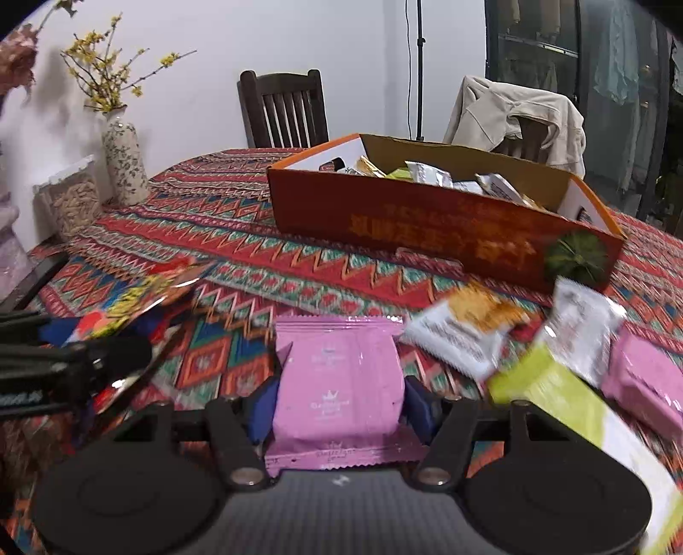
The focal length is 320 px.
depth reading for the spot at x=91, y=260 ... 31.3 cm.
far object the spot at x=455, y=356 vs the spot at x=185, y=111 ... The spot at x=185, y=111.
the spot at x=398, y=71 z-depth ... 143.5 cm.
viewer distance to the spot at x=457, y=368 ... 17.1 cm.
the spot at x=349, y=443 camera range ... 10.9 cm.
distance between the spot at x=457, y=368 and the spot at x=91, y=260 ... 42.7 cm.
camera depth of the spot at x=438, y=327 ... 19.3 cm.
